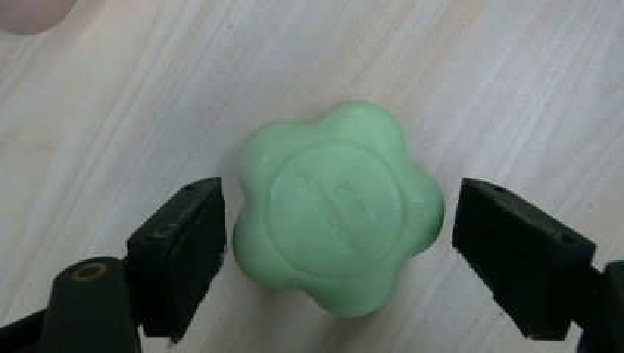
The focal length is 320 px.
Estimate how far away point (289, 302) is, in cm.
12.4
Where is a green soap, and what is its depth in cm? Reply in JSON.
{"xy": [343, 212], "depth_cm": 8.8}
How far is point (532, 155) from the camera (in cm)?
12.1
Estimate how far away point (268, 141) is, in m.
0.091
